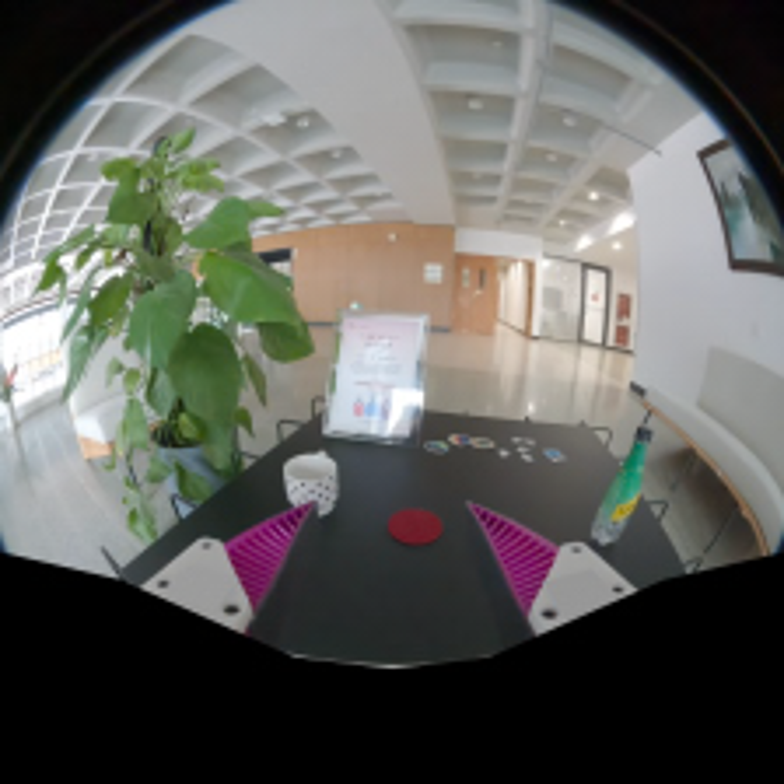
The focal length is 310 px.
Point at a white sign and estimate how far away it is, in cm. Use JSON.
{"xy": [379, 369], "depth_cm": 76.6}
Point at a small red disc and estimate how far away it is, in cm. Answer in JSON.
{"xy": [418, 530], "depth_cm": 45.1}
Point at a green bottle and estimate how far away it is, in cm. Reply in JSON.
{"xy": [631, 488], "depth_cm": 33.8}
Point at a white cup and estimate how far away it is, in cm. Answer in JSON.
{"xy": [313, 481], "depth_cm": 44.2}
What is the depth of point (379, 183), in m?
4.872
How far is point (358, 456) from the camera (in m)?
0.687
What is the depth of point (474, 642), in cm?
24.8
